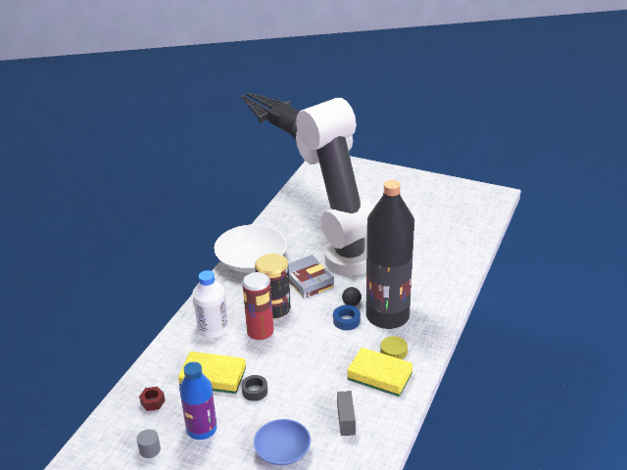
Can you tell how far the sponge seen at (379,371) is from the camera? 1.56 m
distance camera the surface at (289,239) 1.94 m
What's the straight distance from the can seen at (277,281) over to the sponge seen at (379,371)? 0.27 m
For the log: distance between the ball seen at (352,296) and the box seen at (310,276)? 0.11 m
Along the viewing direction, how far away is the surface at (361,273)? 1.82 m
